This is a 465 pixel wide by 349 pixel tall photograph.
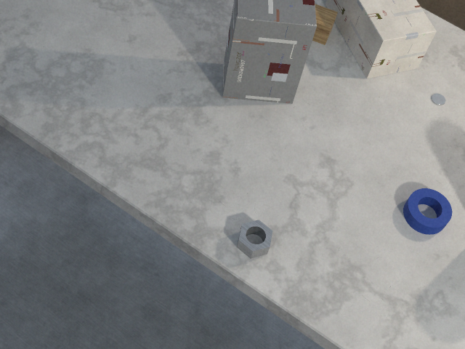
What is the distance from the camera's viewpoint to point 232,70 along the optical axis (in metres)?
0.93

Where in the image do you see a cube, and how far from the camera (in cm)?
(323,23), 103.4 cm

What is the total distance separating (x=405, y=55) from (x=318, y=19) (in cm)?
13.7

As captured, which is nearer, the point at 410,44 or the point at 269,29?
the point at 269,29

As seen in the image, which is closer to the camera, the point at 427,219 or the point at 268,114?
the point at 427,219

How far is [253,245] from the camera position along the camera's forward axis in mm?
841

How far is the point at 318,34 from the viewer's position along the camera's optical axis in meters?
1.05

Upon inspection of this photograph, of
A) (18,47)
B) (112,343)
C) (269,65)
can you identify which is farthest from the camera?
(112,343)

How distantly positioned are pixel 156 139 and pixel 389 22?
36.8 cm

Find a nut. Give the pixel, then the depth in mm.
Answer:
(259, 231), 863 mm

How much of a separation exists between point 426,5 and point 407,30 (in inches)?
52.82

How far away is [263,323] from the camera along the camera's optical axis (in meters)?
1.59

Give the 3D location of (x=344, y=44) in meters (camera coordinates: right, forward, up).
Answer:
(0.171, 1.068, 0.198)

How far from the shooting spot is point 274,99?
98.5cm

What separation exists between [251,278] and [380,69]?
0.39m

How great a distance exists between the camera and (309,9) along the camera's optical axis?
87.8 cm

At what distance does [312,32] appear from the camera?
0.87 m

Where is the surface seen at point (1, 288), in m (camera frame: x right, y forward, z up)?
(-0.514, 1.556, -0.252)

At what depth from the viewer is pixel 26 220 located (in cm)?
165.2
